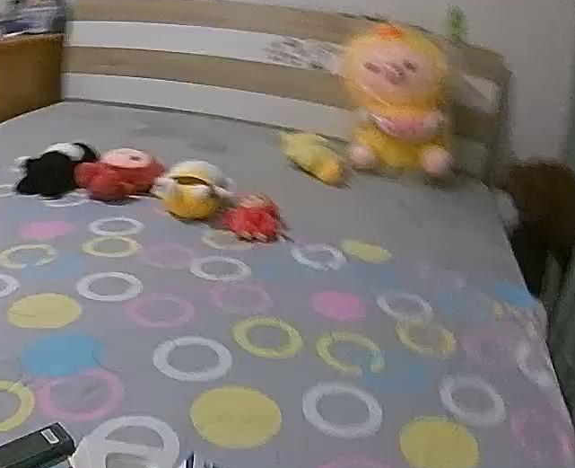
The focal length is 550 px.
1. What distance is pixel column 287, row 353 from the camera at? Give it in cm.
about 79.1 cm
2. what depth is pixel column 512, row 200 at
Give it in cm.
about 166.7 cm
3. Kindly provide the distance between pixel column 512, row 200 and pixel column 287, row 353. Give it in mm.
about 1174 mm
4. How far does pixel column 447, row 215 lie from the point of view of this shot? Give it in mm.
about 1533 mm
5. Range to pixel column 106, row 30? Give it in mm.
about 2184 mm
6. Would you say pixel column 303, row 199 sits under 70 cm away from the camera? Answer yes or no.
no
